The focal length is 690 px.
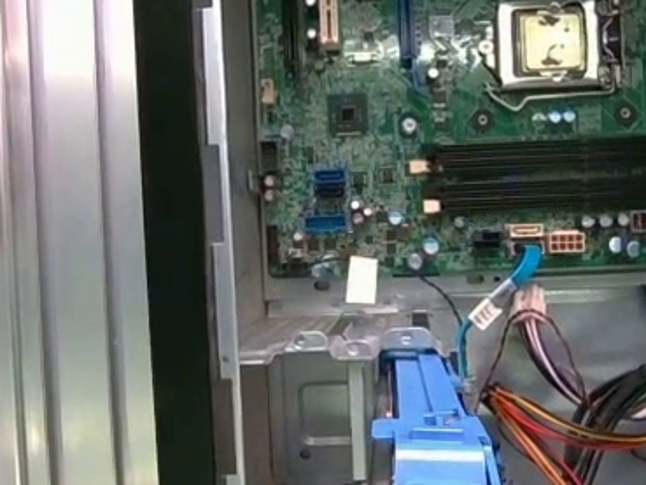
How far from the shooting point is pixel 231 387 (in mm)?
230

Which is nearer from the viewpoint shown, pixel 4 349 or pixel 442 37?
pixel 442 37

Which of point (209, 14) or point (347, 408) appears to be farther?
point (347, 408)

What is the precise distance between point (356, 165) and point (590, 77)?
0.131m

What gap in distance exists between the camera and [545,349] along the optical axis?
345mm

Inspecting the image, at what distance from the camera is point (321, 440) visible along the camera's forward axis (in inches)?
15.29

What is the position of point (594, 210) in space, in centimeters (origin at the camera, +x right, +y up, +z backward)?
(14.2, 1.6, -35.2)

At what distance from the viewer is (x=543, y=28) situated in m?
0.353

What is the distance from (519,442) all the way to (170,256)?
19.0 cm

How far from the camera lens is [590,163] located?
34.9 centimetres

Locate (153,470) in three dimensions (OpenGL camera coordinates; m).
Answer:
(-0.097, -0.131, -0.405)

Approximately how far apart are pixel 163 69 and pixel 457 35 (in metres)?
0.193

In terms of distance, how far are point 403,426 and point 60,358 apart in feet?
1.019

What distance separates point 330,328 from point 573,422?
0.437 feet

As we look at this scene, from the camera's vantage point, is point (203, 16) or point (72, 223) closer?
point (203, 16)

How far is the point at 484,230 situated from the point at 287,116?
0.395 feet

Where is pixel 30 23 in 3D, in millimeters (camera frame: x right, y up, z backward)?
(-168, 126, -413)

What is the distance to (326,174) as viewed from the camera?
0.367 metres

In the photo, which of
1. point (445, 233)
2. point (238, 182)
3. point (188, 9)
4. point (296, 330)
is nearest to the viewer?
point (188, 9)

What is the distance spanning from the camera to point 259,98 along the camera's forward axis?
0.378 metres

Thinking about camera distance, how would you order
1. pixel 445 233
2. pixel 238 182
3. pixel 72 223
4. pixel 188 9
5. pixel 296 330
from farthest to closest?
pixel 72 223 → pixel 445 233 → pixel 238 182 → pixel 296 330 → pixel 188 9

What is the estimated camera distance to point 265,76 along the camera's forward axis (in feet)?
1.233

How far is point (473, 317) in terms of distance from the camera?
0.315 meters
